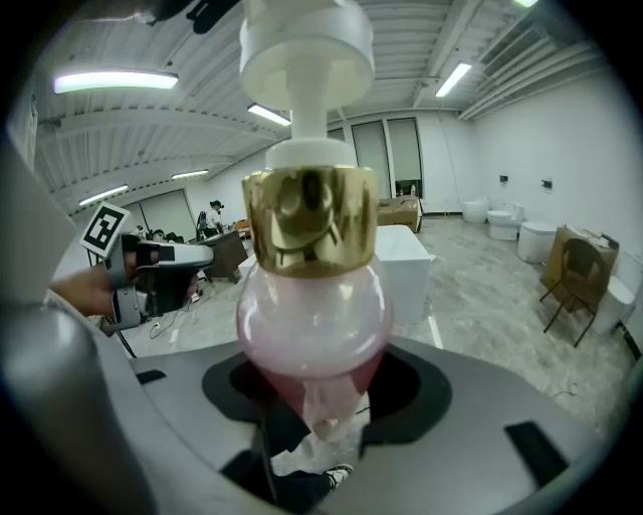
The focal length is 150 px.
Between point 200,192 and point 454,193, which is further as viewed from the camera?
point 200,192

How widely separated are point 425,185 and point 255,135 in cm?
453.5

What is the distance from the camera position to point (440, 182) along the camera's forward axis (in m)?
3.166

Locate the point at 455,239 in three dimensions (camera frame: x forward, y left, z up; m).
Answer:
(2.134, -2.269, 0.304)

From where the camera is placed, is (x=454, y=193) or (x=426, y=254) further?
(x=454, y=193)

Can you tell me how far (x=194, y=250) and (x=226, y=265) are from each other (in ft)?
7.664

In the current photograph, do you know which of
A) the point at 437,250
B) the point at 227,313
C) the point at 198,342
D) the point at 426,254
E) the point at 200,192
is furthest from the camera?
the point at 200,192

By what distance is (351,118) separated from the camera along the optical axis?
3.232 m

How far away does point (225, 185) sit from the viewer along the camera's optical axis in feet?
17.092

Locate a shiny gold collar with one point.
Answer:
(310,220)

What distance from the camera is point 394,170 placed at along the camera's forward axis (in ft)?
11.637

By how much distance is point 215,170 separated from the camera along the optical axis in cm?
481.9

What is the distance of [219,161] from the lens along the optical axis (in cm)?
402.5

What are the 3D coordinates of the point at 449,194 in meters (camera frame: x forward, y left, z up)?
(3.183, -3.325, 1.667)

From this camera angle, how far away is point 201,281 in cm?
261.0

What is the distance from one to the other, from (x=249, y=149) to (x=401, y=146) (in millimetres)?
4638

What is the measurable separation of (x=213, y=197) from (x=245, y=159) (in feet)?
8.306

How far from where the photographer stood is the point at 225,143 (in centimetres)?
320.3
